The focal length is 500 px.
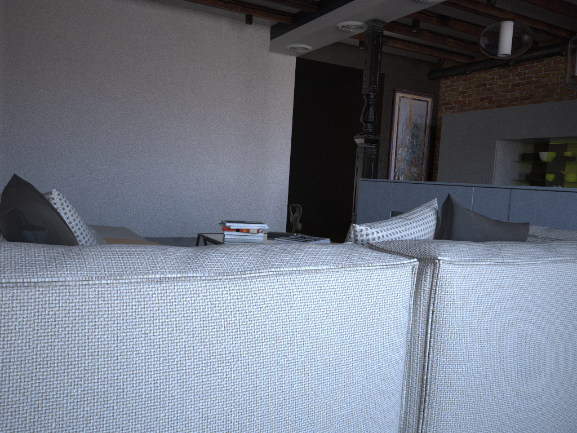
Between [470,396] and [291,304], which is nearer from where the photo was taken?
[291,304]

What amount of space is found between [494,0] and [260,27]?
2896mm

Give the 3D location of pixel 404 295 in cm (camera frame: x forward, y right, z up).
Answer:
(107, 25, -16)

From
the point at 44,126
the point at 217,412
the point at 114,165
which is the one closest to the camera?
the point at 217,412

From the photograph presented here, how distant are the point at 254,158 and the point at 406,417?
555cm

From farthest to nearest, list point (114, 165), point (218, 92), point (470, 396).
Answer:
1. point (218, 92)
2. point (114, 165)
3. point (470, 396)

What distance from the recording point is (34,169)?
5.33 m

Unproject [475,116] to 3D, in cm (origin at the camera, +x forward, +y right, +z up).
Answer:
(641, 240, 132)

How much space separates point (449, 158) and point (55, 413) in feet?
21.9

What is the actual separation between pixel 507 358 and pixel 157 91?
5408mm

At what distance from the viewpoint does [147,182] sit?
591 centimetres

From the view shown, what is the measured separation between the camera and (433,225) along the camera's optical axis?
161 cm

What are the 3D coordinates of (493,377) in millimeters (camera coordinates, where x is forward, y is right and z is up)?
(1184, 487, -374)

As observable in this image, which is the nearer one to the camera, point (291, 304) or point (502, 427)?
point (291, 304)

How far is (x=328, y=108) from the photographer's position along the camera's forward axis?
870 cm

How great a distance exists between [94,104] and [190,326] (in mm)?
5310

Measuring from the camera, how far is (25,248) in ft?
2.68

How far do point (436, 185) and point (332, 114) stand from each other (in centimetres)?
499

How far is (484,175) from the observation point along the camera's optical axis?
628 cm

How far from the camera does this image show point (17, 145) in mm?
5231

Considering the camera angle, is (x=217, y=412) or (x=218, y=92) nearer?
(x=217, y=412)

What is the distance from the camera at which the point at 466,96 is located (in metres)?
7.44

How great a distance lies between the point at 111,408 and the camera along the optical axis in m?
0.77
